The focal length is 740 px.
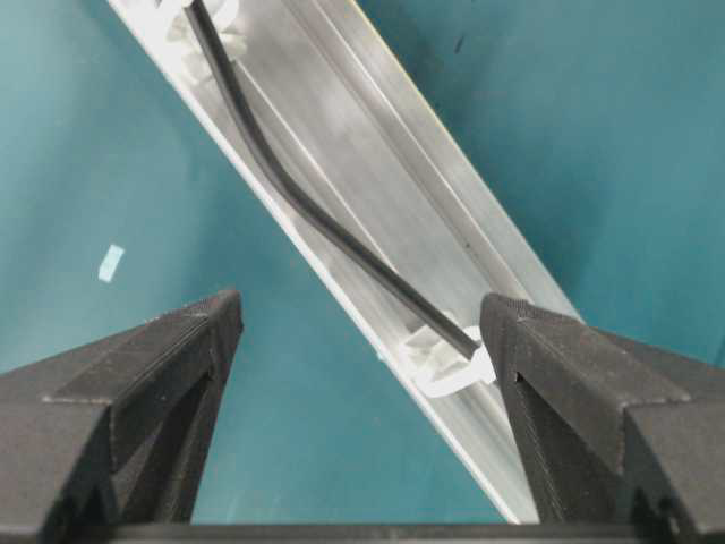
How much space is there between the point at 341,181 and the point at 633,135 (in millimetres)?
117

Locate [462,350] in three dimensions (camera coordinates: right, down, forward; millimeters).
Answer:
(30, 20, 214)

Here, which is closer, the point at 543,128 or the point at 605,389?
the point at 605,389

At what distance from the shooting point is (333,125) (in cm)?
23.5

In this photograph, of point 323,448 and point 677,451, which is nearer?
point 677,451

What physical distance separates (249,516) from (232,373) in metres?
0.051

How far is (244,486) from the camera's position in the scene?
0.259m

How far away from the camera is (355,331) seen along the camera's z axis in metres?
0.262

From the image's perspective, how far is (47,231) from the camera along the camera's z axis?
24.5 cm

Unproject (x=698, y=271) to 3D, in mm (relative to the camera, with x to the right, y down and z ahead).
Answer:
(130, -5, 281)

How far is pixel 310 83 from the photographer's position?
0.764 ft

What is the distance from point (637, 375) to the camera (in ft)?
0.315

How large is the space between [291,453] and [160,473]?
0.145 meters

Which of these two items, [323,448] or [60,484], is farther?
[323,448]

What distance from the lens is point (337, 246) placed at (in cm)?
23.4

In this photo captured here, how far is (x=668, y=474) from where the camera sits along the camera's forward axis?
7.4 centimetres

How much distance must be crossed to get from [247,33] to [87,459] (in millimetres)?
180
